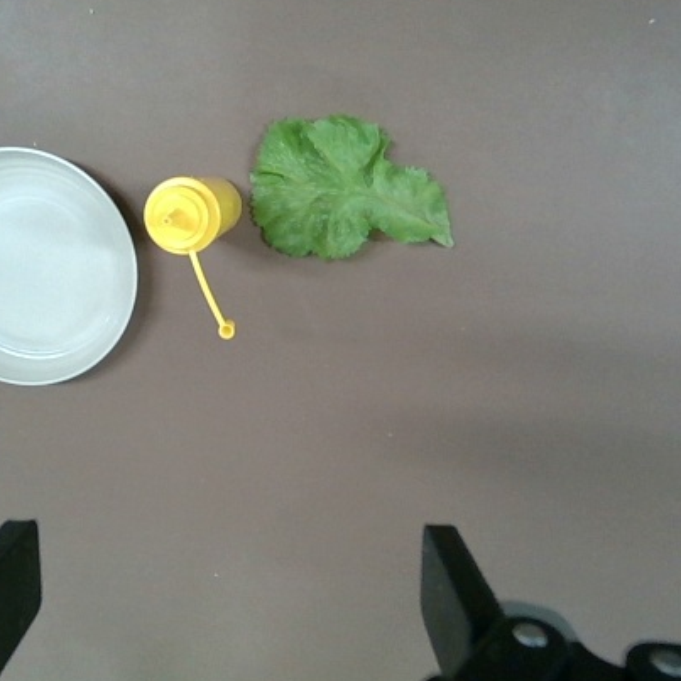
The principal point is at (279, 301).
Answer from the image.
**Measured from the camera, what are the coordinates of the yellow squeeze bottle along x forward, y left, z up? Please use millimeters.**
386, 55, 54

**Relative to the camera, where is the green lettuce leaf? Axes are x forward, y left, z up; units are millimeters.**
515, -37, 92

